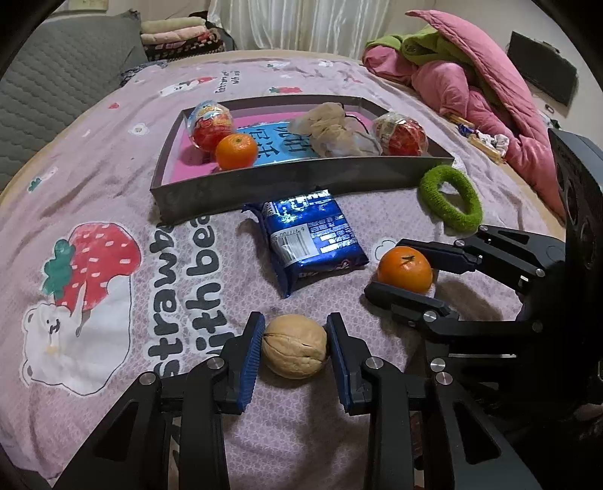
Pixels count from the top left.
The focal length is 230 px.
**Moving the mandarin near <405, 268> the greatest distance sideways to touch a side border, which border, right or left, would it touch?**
Left

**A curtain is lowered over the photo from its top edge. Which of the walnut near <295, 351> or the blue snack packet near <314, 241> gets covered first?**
The blue snack packet

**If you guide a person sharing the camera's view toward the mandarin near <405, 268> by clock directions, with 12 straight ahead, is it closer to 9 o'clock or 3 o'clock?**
3 o'clock

